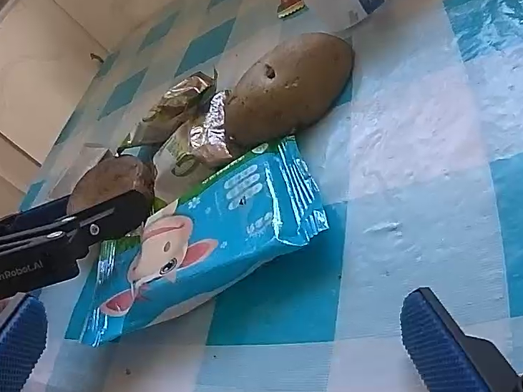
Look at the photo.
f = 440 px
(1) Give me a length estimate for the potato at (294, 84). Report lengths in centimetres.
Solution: 7.8
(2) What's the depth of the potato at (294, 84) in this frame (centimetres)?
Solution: 20.4
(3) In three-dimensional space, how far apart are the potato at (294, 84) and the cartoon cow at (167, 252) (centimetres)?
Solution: 9.7
